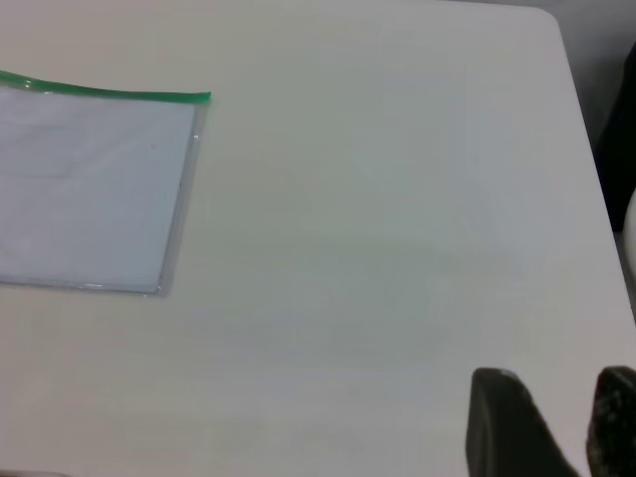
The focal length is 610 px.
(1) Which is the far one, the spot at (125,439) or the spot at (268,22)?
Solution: The spot at (268,22).
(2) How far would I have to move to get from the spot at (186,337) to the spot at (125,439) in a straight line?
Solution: 89 millimeters.
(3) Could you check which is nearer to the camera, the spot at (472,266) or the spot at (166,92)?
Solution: The spot at (472,266).
